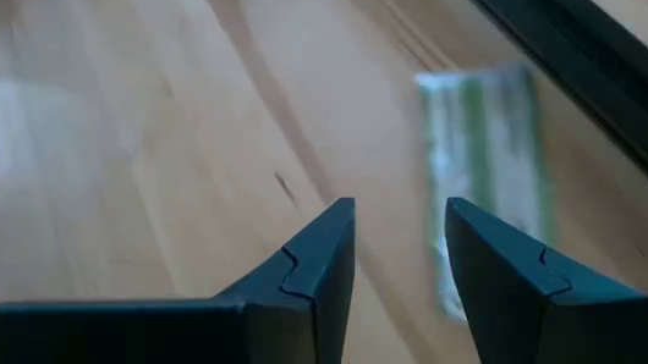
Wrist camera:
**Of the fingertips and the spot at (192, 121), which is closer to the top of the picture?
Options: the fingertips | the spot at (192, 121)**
the spot at (192, 121)

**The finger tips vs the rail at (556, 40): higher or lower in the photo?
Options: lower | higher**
lower

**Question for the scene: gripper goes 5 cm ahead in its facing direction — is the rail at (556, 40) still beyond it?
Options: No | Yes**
No

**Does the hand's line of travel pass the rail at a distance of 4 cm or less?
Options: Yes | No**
No

